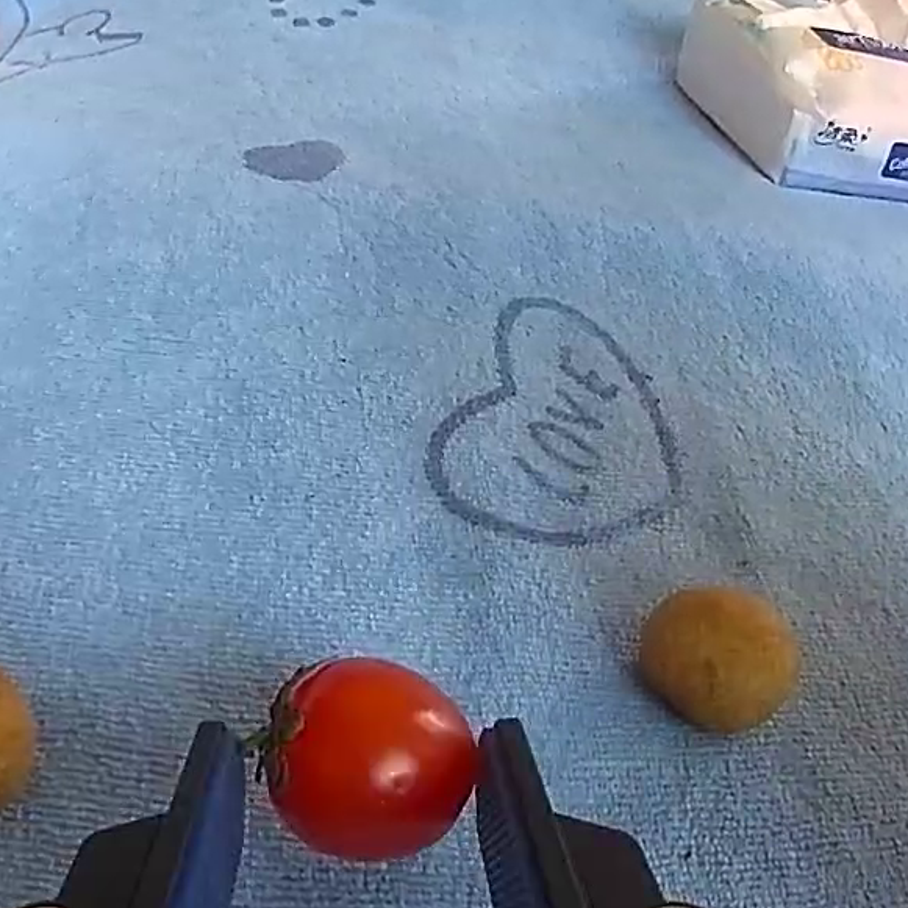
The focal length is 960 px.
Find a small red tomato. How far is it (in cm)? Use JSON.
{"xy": [364, 758], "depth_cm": 10.9}
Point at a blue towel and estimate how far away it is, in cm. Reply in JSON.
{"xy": [138, 357], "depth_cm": 21.1}
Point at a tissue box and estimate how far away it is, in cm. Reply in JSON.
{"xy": [894, 124], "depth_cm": 30.1}
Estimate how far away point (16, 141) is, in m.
0.272
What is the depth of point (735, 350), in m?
0.240
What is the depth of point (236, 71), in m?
0.331
